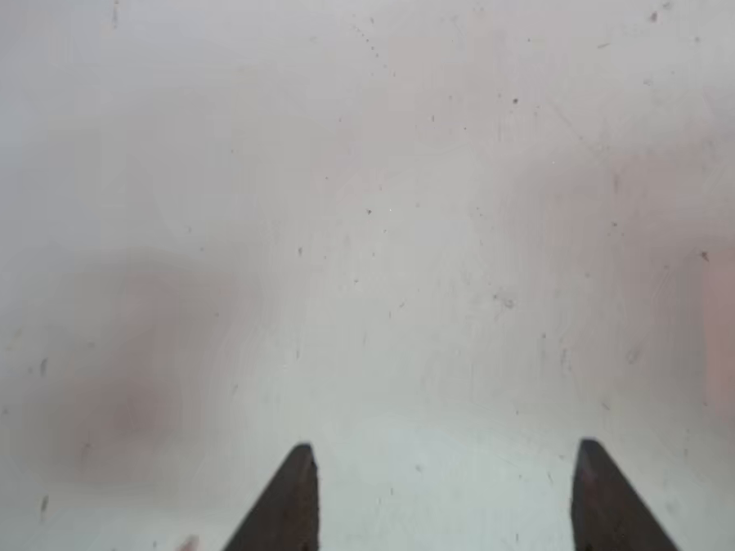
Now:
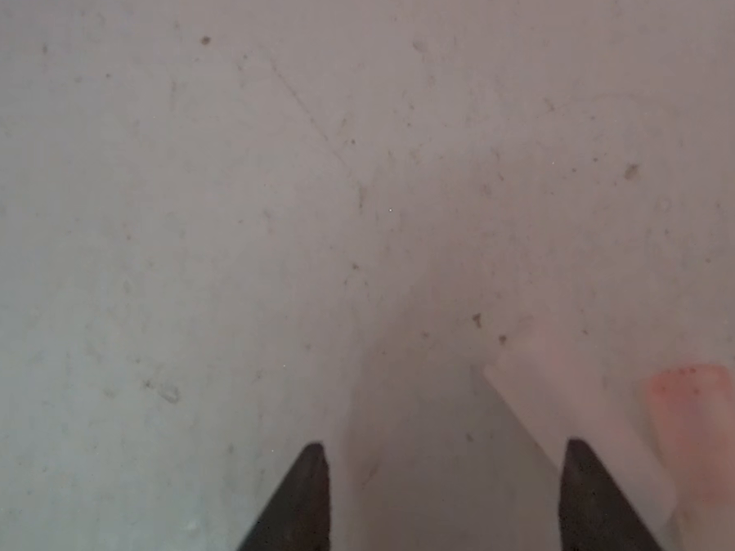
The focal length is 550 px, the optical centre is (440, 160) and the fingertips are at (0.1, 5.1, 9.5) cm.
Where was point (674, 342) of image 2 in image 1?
out of view
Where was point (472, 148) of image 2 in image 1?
[692, 142]
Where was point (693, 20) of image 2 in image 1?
out of view
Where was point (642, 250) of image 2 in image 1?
out of view
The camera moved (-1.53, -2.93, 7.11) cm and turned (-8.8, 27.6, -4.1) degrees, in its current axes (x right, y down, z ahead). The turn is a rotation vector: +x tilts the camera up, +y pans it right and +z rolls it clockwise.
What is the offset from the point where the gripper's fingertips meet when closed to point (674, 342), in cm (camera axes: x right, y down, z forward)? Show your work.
In image 1: out of view, so can't triangulate
Depth by eye ≈ 11.4 cm
Right of the camera ≈ 4.9 cm
Down from the camera ≈ 3.5 cm
Offset = (right, down, depth) − fingertips = (4.9, 3.5, 11.4) − (0.1, 5.1, 9.5) = (4.8, -1.6, 1.9) cm
Between the fingers? no
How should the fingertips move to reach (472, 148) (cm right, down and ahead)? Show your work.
In image 1: (692, 142)
Lens distortion: small
Without the rotation = (692, 142) rotated by (8.8, -27.6, 4.1) degrees = (416, 68)
Parallax in y = 68 − 148 = -80 px
Pixels from centre = 68 − 160 = -92 px
Depth = (focal length × move down − pixels from centre × move ahead) / parallax = (550 × (-2.93) − (-92) × 7.11) / (-80) = (-1611.5 − (-654.12)) / (-80) = -957.38 / (-80) = 12.0 cm
Right of the camera = (x − centre x) × depth / focal length = (472 − 440) × 12.0 / 550 = 0.7 cm
Down from the camera = (y − centre y) × depth / focal length = (148 − 160) × 12.0 / 550 = -0.3 cm
Offset = (right, down, depth) − fingertips = (0.7, -0.3, 12.0) − (0.1, 5.1, 9.5) = (0.6, -5.4, 2.5) cm
Between the fingers? no
